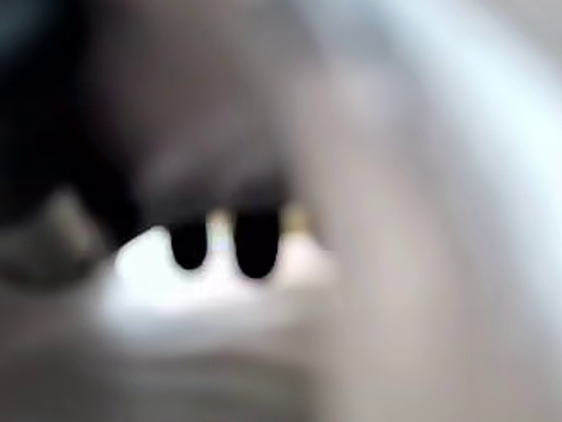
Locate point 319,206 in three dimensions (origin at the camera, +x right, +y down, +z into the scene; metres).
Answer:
(0.005, -0.001, 0.066)

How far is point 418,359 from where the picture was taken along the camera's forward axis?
0.08m

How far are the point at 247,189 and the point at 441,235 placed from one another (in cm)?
3.9

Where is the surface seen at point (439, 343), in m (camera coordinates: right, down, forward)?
(0.020, 0.017, 0.074)

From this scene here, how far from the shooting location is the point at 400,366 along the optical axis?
0.08 m

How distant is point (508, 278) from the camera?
0.07 meters

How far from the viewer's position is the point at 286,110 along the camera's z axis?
0.07 meters

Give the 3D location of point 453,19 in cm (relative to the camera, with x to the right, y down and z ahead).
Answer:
(1.9, -2.1, 6.3)

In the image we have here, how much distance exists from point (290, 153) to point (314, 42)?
14 millimetres

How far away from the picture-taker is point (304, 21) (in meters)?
0.06

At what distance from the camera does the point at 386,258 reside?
0.07 metres

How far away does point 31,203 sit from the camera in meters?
0.09

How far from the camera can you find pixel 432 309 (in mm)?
74

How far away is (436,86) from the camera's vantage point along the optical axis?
0.192 feet

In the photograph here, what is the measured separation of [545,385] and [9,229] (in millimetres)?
87

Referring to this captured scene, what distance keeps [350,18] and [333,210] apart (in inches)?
0.86

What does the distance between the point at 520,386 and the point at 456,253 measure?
17mm
